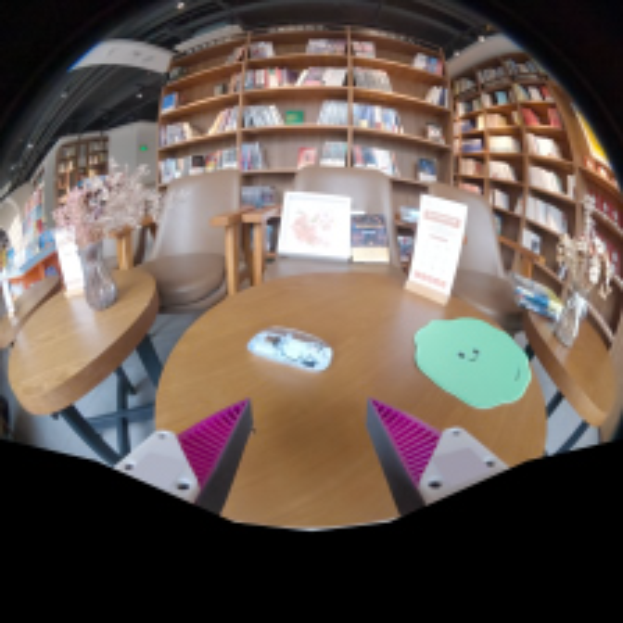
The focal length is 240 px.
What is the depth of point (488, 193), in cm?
221.1
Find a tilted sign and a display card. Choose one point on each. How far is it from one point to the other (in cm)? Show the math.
Tilted sign: at (438, 246), depth ≈ 45.1 cm
Display card: at (315, 229), depth ≈ 98.4 cm
Gap across the image ≈ 32.2 cm
Depth gap = 98.4 - 45.1 = 53.3 cm
Straight-line distance = sqrt(gap across the image^2 + depth gap^2) = sqrt(32.2^2 + 53.3^2) = 62.3 cm
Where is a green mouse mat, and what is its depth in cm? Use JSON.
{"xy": [471, 357], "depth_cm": 32.3}
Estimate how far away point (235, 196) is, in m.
1.011
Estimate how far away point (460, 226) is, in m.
0.398
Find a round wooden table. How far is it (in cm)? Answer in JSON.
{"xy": [335, 404], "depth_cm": 26.0}
